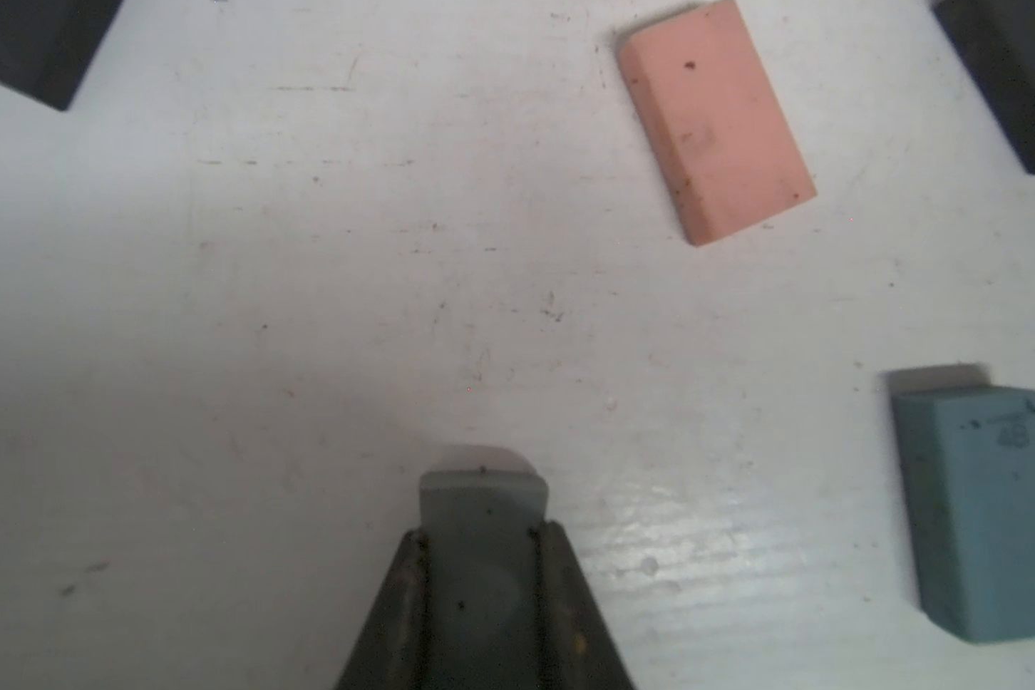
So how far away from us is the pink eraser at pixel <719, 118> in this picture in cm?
9.8 centimeters
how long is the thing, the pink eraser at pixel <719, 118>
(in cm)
4.3 centimeters
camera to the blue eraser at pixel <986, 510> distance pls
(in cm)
9.5 centimeters
